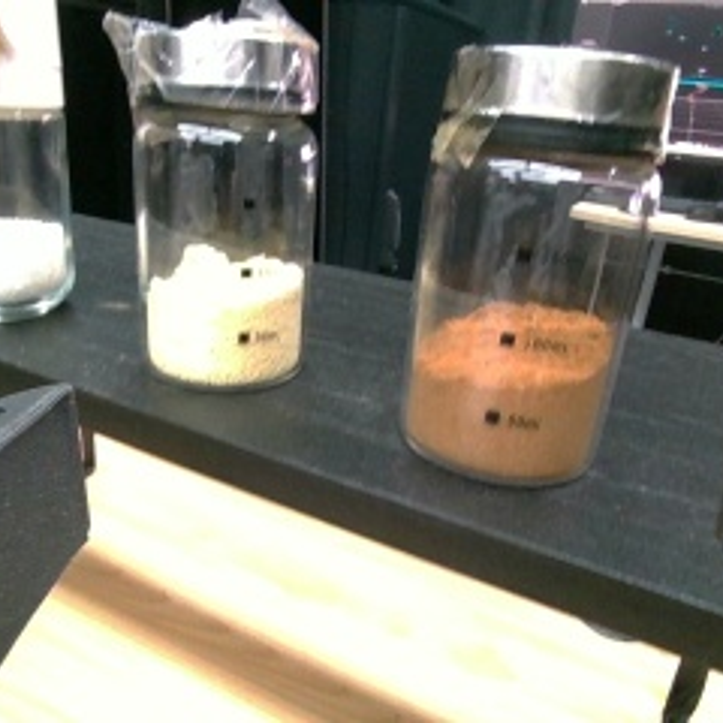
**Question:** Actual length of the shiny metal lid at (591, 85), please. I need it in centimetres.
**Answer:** 5.0 cm

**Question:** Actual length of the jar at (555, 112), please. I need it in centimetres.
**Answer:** 10.5 cm

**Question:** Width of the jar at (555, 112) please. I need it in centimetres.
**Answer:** 5.5 cm

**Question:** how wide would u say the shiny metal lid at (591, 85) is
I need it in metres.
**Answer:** 0.015 m

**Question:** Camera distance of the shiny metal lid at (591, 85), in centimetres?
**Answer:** 14.0 cm

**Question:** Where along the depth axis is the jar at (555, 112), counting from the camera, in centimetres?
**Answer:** 14.3 cm

